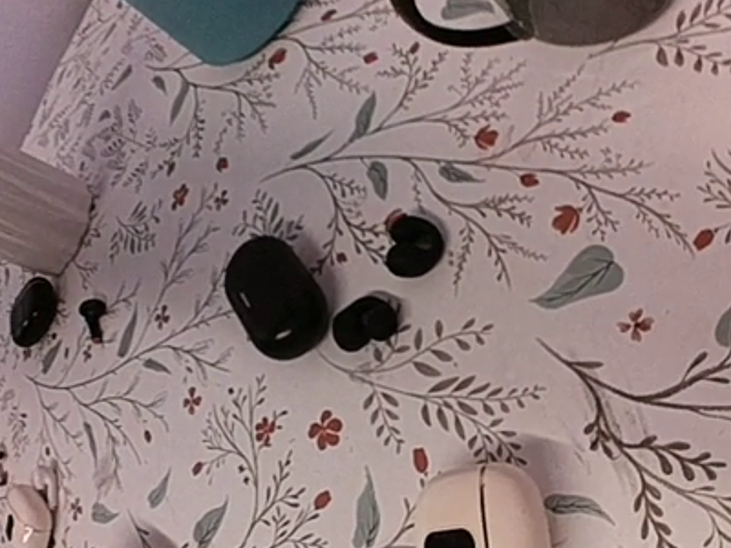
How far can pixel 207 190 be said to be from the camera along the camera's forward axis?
0.364 m

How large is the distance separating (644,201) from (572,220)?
0.091ft

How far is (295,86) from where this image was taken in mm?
349

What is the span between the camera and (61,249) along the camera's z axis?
17.38 inches

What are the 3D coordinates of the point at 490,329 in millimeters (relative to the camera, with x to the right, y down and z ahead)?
(46, 20, 225)

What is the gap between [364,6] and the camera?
1.114ft

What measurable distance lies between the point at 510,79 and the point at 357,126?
0.270 feet

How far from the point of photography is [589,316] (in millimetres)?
205

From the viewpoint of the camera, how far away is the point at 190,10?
0.346 m

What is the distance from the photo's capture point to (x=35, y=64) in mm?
704

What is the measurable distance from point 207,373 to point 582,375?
0.192 metres

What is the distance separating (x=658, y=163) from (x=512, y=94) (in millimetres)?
76

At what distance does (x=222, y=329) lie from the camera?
315mm

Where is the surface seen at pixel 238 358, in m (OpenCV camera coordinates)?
(-0.063, 0.041, 0.301)

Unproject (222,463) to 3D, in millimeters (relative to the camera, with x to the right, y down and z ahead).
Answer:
(-70, 90, 285)

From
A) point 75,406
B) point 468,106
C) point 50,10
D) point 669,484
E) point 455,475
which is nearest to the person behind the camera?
point 669,484

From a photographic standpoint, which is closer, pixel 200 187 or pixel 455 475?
pixel 455 475

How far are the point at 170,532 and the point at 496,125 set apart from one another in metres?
0.253

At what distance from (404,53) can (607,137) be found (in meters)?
0.124

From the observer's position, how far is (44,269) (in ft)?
1.471

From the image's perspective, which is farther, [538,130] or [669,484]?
[538,130]

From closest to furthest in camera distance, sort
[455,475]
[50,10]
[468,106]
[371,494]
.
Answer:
1. [455,475]
2. [371,494]
3. [468,106]
4. [50,10]
